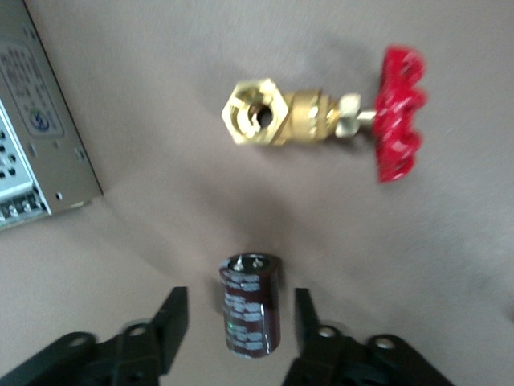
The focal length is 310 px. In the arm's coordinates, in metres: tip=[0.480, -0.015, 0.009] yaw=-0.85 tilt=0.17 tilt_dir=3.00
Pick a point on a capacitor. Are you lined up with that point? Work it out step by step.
Capacitor: pixel (250, 315)
Spot straight below the gripper: (240, 314)
Error right in the image ≈ 0.008 m
Error up in the image ≈ 0.009 m
Image right, in the arm's axes = (cos(yaw), sin(yaw)) = (cos(-0.85), sin(-0.85)) = (0.660, -0.751)
Image up, in the arm's axes = (-sin(yaw), cos(yaw)) = (0.751, 0.660)
Move = error right × image right + error up × image up = 0.008 × (0.660, -0.751) + 0.009 × (0.751, 0.660) = (0.012, 0.000) m
Goal = tip + move = (0.480, -0.015) + (0.012, 0.000) = (0.492, -0.015) m
Length of the move = √(0.012² + 0.000²) = 0.012 m
Lined up (within 0.02 m)? 0.012 < 0.02, so yes
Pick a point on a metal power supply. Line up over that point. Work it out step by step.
Metal power supply: pixel (33, 121)
Spot straight below the gripper: (240, 314)
Error right in the image ≈ -0.095 m
Error up in the image ≈ 0.101 m
Image right, in the arm's axes = (cos(yaw), sin(yaw)) = (cos(-0.85), sin(-0.85)) = (0.660, -0.751)
Image up, in the arm's axes = (-sin(yaw), cos(yaw)) = (0.751, 0.660)
Move = error right × image right + error up × image up = -0.095 × (0.660, -0.751) + 0.101 × (0.751, 0.660) = (0.013, 0.138) m
Goal = tip + move = (0.480, -0.015) + (0.013, 0.138) = (0.493, 0.123) m
Length of the move = √(0.013² + 0.138²) = 0.139 m
Lined up to begin with (within 0.02 m)? 0.139 ≥ 0.02, so no
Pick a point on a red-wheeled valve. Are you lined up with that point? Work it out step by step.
Red-wheeled valve: pixel (321, 121)
Spot straight below the gripper: (240, 314)
Error right in the image ≈ 0.039 m
Error up in the image ≈ 0.097 m
Image right, in the arm's axes = (cos(yaw), sin(yaw)) = (cos(-0.85), sin(-0.85)) = (0.660, -0.751)
Image up, in the arm's axes = (-sin(yaw), cos(yaw)) = (0.751, 0.660)
Move = error right × image right + error up × image up = 0.039 × (0.660, -0.751) + 0.097 × (0.751, 0.660) = (0.099, 0.035) m
Goal = tip + move = (0.480, -0.015) + (0.099, 0.035) = (0.579, 0.020) m
Length of the move = √(0.099² + 0.035²) = 0.105 m
Lined up (within 0.02 m)? 0.105 ≥ 0.02, so no
